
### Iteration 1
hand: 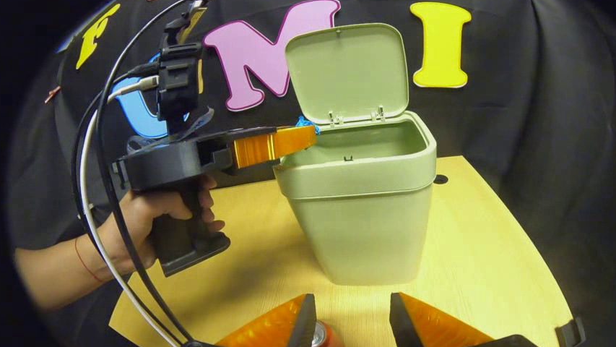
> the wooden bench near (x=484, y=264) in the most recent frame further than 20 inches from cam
Nope

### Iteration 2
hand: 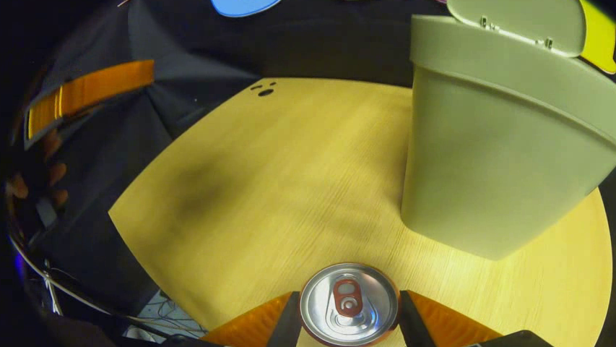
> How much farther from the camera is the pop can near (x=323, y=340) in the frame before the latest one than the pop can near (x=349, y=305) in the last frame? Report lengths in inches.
2.8 inches
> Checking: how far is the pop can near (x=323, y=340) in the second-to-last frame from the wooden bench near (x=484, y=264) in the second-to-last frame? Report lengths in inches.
12.2 inches
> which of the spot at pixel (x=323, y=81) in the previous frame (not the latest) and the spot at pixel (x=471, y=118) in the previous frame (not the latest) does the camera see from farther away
The spot at pixel (x=471, y=118) in the previous frame (not the latest)
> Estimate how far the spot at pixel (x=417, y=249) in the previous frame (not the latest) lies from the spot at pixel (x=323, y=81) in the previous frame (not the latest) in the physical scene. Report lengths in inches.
12.9 inches
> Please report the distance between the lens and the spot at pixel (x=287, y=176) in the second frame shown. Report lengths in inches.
15.2 inches
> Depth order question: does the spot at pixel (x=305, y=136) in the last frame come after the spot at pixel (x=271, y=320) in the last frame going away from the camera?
Yep
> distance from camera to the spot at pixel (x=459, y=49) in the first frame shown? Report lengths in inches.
16.0 inches
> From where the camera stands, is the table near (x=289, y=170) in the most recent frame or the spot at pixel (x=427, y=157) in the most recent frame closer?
The spot at pixel (x=427, y=157) in the most recent frame
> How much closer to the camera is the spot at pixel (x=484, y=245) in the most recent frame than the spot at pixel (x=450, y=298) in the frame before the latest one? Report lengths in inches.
2.8 inches
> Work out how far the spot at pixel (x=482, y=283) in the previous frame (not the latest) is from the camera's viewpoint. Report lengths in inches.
9.9 inches
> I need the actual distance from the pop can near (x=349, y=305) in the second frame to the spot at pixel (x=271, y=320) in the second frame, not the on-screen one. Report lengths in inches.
1.8 inches
